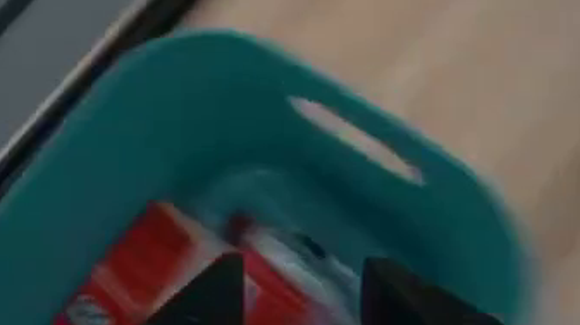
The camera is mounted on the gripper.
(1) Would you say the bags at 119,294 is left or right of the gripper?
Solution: left
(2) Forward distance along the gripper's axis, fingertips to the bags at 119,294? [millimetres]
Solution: 159 mm
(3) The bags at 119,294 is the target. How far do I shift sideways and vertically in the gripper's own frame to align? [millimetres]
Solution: 85 mm to the left, 98 mm down
